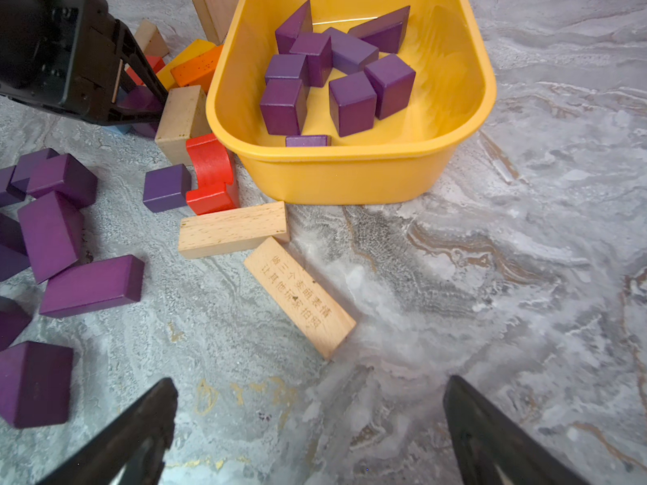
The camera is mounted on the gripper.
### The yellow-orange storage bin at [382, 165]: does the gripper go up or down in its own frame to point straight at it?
up

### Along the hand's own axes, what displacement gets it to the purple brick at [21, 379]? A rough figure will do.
left 150 mm, down 38 mm, forward 33 mm

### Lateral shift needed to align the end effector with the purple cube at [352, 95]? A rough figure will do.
right 33 mm

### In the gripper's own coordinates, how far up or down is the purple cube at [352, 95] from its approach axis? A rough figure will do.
up 86 mm

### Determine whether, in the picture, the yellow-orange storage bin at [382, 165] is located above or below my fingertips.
above

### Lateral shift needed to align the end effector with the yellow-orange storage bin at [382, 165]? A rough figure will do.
right 40 mm

